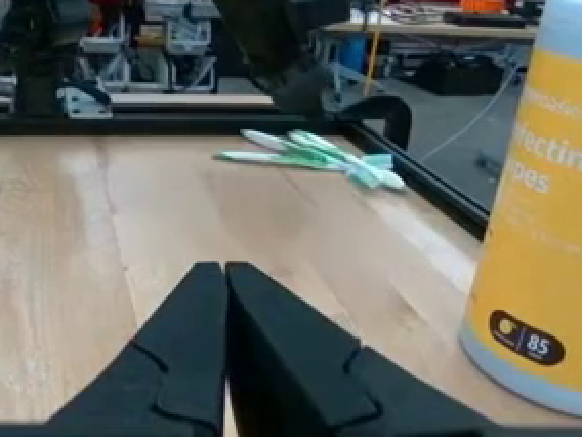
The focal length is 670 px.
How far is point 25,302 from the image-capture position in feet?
1.326

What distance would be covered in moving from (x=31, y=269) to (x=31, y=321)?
64 millimetres

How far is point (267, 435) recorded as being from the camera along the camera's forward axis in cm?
7.9

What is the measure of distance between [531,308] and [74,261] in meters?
0.290

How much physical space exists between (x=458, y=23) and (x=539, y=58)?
2460mm

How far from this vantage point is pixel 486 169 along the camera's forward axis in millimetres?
3586

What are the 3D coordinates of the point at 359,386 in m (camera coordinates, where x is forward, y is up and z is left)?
(0.067, -0.016, -0.006)

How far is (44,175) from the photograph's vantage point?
0.597 m

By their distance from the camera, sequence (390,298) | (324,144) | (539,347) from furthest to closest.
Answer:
(324,144)
(390,298)
(539,347)

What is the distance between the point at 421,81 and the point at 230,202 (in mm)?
4682

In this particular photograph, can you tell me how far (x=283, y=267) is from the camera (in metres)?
0.500

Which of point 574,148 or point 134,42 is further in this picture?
point 134,42

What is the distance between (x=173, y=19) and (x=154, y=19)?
0.071 metres

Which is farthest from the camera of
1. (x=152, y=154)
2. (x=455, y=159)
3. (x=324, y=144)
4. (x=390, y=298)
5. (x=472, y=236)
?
(x=455, y=159)

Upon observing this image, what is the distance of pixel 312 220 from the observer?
585 millimetres

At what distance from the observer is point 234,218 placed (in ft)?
1.858

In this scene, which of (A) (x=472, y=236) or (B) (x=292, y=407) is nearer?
(B) (x=292, y=407)

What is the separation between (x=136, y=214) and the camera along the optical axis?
1.792 feet

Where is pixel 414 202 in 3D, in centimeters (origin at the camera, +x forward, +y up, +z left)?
(65.6, 1.7, -11.1)

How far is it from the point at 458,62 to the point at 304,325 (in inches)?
202.67

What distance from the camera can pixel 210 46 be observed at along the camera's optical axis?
93.09 inches

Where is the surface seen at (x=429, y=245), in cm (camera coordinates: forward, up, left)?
(57.5, -2.1, -10.8)

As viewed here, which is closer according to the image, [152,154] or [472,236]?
[472,236]
